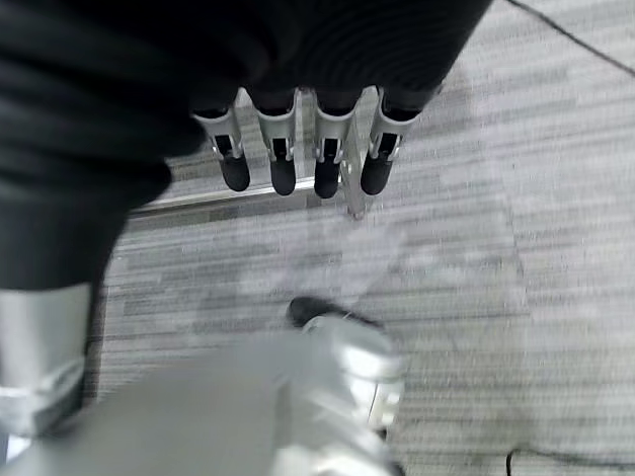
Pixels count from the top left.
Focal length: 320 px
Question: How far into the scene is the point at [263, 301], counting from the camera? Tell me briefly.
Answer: 61.1 centimetres, roughly.

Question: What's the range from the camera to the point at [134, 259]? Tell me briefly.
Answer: 68.2 centimetres from the camera.

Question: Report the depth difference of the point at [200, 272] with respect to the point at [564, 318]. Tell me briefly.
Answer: I'd say 11.0 centimetres.

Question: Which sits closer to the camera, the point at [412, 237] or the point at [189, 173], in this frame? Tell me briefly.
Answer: The point at [412, 237], I think.

